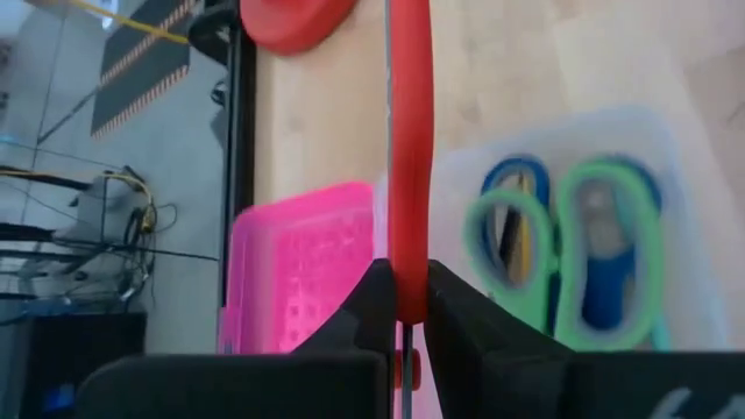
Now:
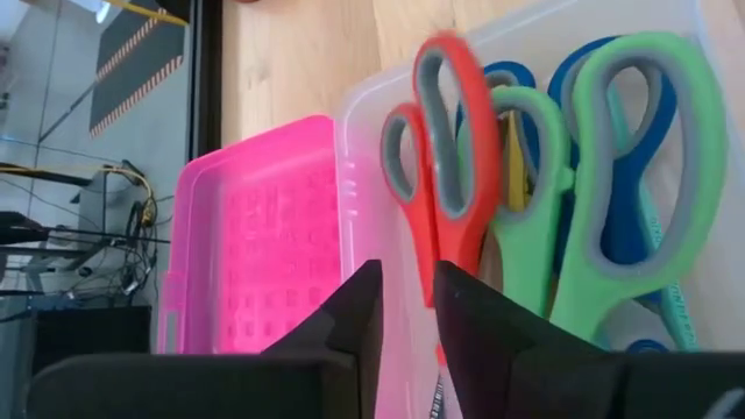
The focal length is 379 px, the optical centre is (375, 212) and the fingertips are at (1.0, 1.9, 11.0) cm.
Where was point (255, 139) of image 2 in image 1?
[299, 197]
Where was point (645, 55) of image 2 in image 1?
[606, 180]
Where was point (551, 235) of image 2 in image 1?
[544, 306]
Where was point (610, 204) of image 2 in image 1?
[587, 285]
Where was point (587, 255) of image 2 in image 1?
[571, 324]
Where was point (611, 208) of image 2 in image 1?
[590, 292]
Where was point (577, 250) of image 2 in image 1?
[564, 320]
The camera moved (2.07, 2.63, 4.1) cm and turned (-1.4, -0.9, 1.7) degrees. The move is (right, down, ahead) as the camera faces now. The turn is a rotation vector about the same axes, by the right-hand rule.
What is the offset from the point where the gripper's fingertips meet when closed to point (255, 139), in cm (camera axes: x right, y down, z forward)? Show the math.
Match in image 1: (299, 197)
Lens distortion: small
Corrected for the turn = (299, 197) rotated by (1.4, 0.9, -1.7) degrees = (305, 190)
Disparity in y = 190 − 139 = 51 px
Pixels from centre = 190 − 212 = -22 px
Depth = (focal length × move down − pixels from centre × move ahead) ÷ disparity = (379 × 2.63 − (-22) × 4.1) ÷ 51 = (996.77 − (-90.2)) ÷ 51 = 1086.97 ÷ 51 = 21.3 cm
Right of the camera = (x − centre x) × depth ÷ focal length = (255 − 375) × 21.3 ÷ 379 = -6.7 cm
Down from the camera = (y − centre y) × depth ÷ focal length = (139 − 212) × 21.3 ÷ 379 = -4.1 cm
Offset = (right, down, depth) − fingertips = (-6.7, -4.1, 21.3) − (1.0, 1.9, 11.0) = (-7.7, -6.0, 10.3) cm
If I closed now, would that point be between the fingertips? no
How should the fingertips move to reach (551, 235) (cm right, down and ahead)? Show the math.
Match in image 1: (544, 306)
Lens distortion: small
Corrected for the turn = (544, 306) rotated by (1.4, 0.9, -1.7) degrees = (553, 292)
Disparity in y = 292 − 235 = 57 px
Pixels from centre = 292 − 212 = 80 px
Depth = (focal length × move down − pixels from centre × move ahead) ÷ disparity = (379 × 2.63 − 80 × 4.1) ÷ 57 = (996.77 − 328) ÷ 57 = 668.77 ÷ 57 = 11.7 cm
Right of the camera = (x − centre x) × depth ÷ focal length = (551 − 375) × 11.7 ÷ 379 = 5.4 cm
Down from the camera = (y − centre y) × depth ÷ focal length = (235 − 212) × 11.7 ÷ 379 = 0.7 cm
Offset = (right, down, depth) − fingertips = (5.4, 0.7, 11.7) − (1.0, 1.9, 11.0) = (4.4, -1.2, 0.7) cm
If I closed now, would that point be between the fingertips? maybe
